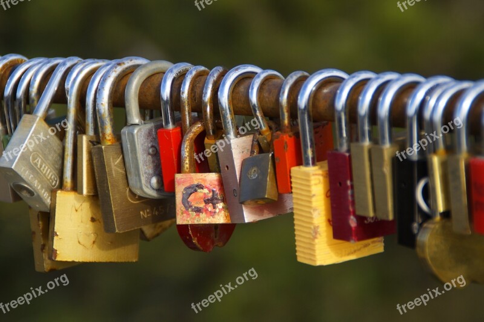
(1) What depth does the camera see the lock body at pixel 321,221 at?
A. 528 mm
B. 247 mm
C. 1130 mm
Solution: A
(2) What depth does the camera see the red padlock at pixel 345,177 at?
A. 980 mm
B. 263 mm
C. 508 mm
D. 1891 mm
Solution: C
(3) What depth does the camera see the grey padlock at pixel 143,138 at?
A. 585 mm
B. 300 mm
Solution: A
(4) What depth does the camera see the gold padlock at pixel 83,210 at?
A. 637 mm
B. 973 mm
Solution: A
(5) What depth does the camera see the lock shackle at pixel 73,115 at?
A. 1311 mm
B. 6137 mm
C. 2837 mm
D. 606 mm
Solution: D
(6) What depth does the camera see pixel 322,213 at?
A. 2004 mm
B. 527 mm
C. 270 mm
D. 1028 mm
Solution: B
